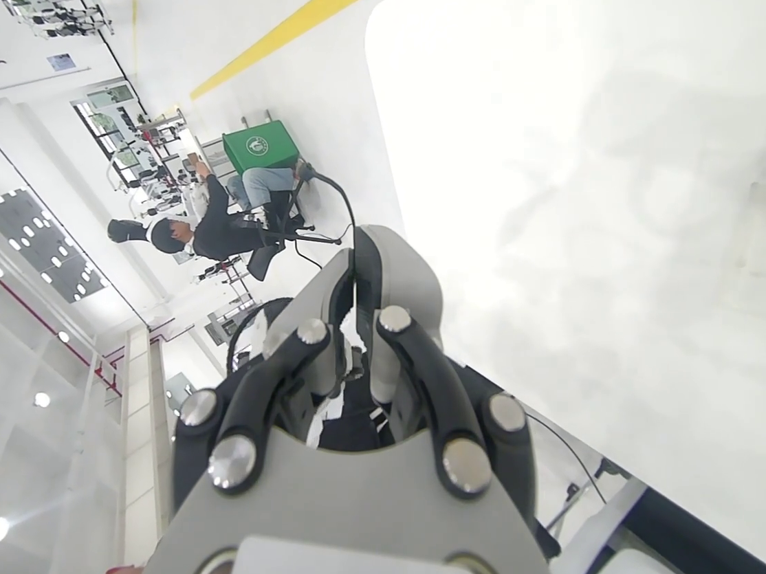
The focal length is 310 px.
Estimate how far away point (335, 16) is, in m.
1.35
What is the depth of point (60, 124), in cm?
556.5
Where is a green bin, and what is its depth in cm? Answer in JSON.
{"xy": [263, 146], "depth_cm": 218.9}
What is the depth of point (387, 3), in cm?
34.7
